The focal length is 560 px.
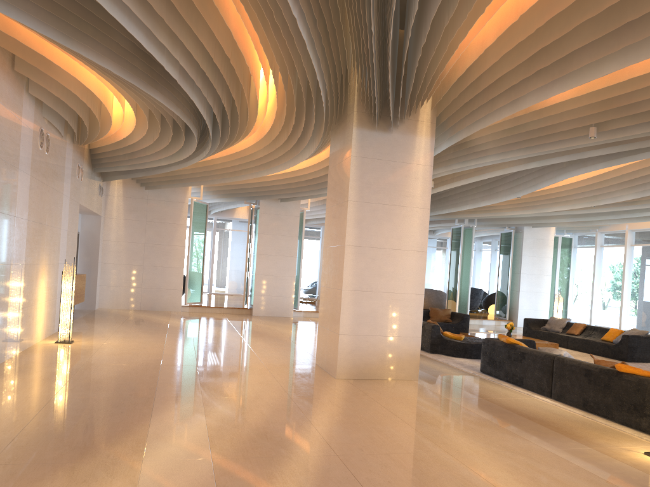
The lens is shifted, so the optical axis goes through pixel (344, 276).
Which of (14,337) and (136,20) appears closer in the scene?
(136,20)

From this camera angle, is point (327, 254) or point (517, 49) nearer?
point (517, 49)

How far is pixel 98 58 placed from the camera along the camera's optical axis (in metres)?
5.88

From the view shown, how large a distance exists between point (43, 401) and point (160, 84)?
394 centimetres

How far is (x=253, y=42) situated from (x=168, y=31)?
3.59 feet

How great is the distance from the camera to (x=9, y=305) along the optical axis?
25.0 ft

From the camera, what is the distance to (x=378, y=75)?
6.12 metres

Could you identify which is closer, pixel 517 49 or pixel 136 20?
pixel 136 20

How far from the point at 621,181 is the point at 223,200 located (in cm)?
1158

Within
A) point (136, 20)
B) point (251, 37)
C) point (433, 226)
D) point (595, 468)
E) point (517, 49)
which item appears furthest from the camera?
point (433, 226)

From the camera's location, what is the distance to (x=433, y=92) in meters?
7.66

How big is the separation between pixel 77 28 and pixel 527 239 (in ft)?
55.3

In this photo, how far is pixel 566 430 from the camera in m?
5.88

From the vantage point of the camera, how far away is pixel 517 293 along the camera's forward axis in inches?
778

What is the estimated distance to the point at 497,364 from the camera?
8662 millimetres

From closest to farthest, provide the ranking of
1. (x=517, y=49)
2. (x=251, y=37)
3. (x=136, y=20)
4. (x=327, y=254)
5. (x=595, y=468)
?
1. (x=595, y=468)
2. (x=136, y=20)
3. (x=517, y=49)
4. (x=251, y=37)
5. (x=327, y=254)

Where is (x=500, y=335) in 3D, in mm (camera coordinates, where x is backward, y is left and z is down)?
(-8973, -2487, 944)

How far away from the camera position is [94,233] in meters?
15.5

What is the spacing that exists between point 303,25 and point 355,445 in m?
3.66

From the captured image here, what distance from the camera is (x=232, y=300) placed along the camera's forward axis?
800 inches

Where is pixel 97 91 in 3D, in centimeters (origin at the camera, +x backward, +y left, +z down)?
(-855, 375, -280)

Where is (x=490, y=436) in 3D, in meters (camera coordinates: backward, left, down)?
(-5.46, -1.42, 1.56)

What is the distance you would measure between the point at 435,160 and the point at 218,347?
5.31 m
